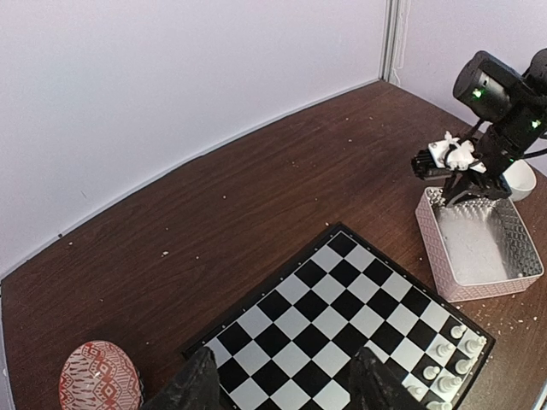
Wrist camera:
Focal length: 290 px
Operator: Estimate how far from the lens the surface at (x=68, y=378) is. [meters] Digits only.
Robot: 0.243
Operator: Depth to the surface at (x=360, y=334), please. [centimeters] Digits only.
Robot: 30.7
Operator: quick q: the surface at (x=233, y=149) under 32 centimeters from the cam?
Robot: No.
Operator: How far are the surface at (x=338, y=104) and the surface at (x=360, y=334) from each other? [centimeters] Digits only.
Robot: 55.1
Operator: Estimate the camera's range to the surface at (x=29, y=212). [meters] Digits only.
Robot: 0.398
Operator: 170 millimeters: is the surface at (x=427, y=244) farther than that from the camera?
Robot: Yes.
